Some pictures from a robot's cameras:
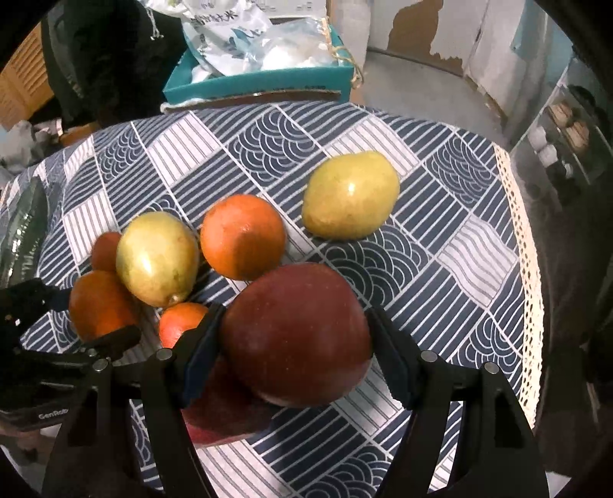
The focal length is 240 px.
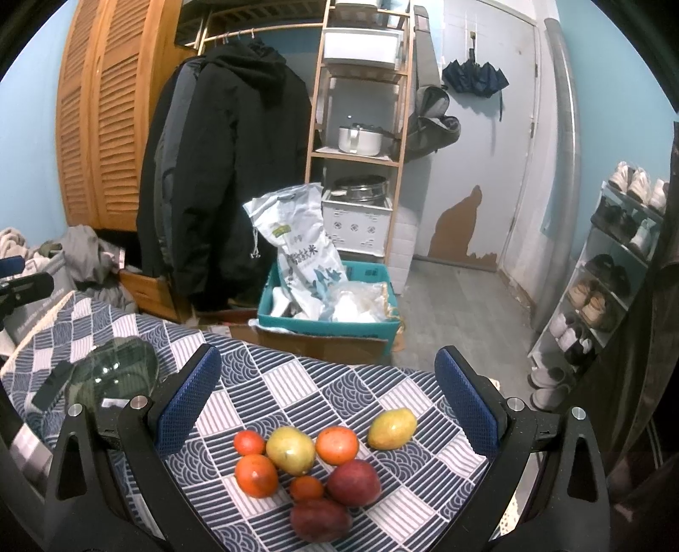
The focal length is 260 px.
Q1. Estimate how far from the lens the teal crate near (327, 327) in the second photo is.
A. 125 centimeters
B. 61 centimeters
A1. B

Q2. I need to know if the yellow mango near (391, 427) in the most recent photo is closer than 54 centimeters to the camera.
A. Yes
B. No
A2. A

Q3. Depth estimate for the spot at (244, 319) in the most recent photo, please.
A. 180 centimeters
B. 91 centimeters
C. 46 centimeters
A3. B

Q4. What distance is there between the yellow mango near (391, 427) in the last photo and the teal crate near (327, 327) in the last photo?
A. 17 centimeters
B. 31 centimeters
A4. B

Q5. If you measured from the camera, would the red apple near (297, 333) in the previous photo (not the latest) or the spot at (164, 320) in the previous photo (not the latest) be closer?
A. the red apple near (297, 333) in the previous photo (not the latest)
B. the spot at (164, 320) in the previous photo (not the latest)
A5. A

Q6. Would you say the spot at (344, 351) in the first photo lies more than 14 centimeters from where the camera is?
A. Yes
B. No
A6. B

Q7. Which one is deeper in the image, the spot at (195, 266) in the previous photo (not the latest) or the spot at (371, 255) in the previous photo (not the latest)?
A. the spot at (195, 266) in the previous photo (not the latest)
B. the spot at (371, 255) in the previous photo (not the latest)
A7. B

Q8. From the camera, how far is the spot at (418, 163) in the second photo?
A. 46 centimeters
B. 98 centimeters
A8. B

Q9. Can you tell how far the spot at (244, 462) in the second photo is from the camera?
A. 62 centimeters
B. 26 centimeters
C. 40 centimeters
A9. B

